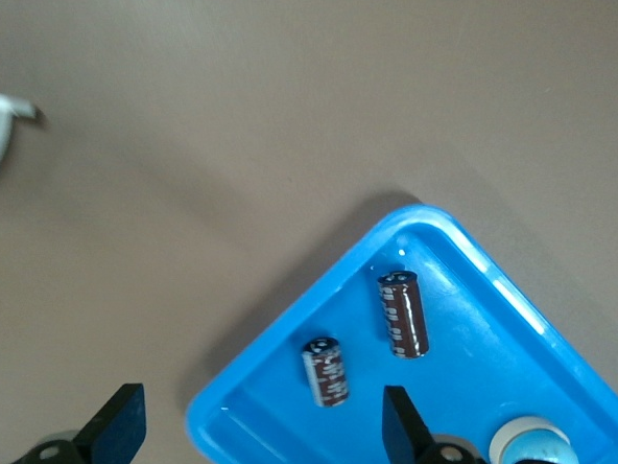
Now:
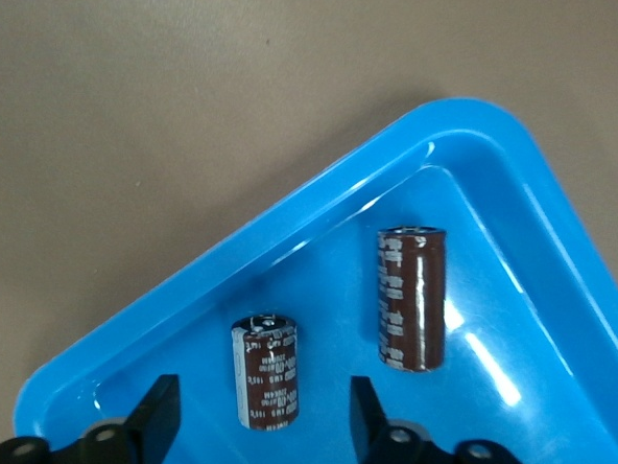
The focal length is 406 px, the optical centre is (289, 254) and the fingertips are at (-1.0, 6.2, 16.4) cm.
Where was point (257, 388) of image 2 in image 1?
[324, 384]
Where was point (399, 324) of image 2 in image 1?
[399, 334]
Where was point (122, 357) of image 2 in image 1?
[241, 381]
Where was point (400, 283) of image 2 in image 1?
[395, 311]
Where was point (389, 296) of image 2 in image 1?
[390, 318]
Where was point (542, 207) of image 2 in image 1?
[469, 257]
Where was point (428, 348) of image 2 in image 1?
[418, 343]
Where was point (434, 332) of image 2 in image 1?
[421, 333]
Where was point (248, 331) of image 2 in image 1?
[313, 353]
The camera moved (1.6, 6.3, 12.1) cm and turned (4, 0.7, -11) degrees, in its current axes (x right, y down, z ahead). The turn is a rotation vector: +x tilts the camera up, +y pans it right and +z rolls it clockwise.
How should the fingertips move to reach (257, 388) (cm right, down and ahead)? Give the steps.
In image 1: (324, 384)
Lens distortion: small
Without the rotation = (324, 384) rotated by (-4, -0.7, 11) degrees = (291, 420)
Parallax in x = 291 - 257 = 34 px
Pixels from centre = 291 - 289 = 2 px
Depth = (focal length × move right - pixels from centre × move ahead) / parallax = (406 × 1.6 - 2 × 12.1) / 34 = (649.6 - 24.2) / 34 = 625.4 / 34 = 18.4 cm
Right of the camera = (x - centre x) × depth / focal length = (257 - 289) × 18.4 / 406 = -1.5 cm
Down from the camera = (y - centre y) × depth / focal length = (388 - 254) × 18.4 / 406 = 6.1 cm
Offset = (right, down, depth) - fingertips = (-1.5, 6.1, 18.4) - (-1.0, 6.2, 16.4) = (-0.5, -0.1, 2.0) cm
Is that point where the fingertips would close? no
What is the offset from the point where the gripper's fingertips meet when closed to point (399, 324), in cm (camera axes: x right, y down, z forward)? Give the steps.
In image 1: (399, 334)
Lens distortion: small
Without the rotation = (399, 334) rotated by (-4, -0.7, 11) degrees = (375, 383)
Parallax in y = 383 - 324 = 59 px
Pixels from centre = 383 - 254 = 129 px
Depth = (focal length × move down - pixels from centre × move ahead) / parallax = (406 × 6.3 - 129 × 12.1) / 59 = (2557.8 - 1560.9) / 59 = 996.9 / 59 = 16.9 cm
Right of the camera = (x - centre x) × depth / focal length = (399 - 289) × 16.9 / 406 = 4.6 cm
Down from the camera = (y - centre y) × depth / focal length = (324 - 254) × 16.9 / 406 = 2.9 cm
Offset = (right, down, depth) - fingertips = (4.6, 2.9, 16.9) - (-1.0, 6.2, 16.4) = (5.6, -3.3, 0.5) cm
Is that point where the fingertips would close? no
